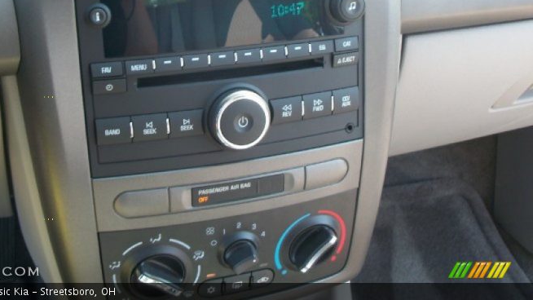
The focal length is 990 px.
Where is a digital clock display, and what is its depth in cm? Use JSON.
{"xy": [216, 17], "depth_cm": 65.9}
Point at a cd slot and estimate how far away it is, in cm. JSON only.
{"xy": [231, 73], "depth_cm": 67.2}
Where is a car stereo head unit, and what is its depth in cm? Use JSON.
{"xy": [220, 72], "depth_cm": 67.0}
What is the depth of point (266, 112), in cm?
67.0
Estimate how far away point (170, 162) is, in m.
0.676
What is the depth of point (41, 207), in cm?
71.0
